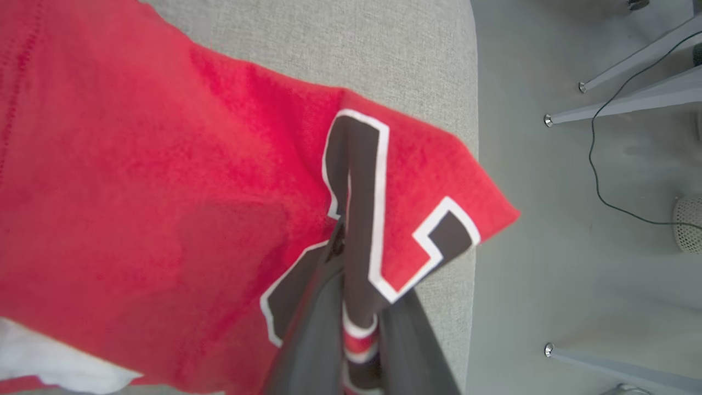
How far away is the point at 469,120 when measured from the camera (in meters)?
0.23

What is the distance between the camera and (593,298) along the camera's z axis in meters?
0.94

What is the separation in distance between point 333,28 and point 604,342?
139.1cm

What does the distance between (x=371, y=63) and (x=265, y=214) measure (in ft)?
0.45

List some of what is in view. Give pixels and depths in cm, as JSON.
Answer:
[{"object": "floor", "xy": [576, 247], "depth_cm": 93.4}]

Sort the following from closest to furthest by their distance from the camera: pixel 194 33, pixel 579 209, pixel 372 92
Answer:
pixel 194 33 → pixel 372 92 → pixel 579 209

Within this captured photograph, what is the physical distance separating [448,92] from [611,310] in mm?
1286

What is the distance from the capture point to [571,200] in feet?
3.11

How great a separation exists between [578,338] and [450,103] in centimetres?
115.6

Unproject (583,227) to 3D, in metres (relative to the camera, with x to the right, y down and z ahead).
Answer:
(0.855, 0.115, 0.952)

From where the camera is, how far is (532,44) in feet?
3.16

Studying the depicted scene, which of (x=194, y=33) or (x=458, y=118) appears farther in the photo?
(x=458, y=118)

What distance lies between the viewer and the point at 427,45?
0.22 meters

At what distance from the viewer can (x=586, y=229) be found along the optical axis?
95.7 centimetres

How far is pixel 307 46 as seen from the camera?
17.8cm

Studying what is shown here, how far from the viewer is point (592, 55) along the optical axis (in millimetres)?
1064

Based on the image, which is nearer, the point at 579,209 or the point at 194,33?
the point at 194,33

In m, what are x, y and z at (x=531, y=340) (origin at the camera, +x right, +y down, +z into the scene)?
(0.588, 0.464, 0.841)
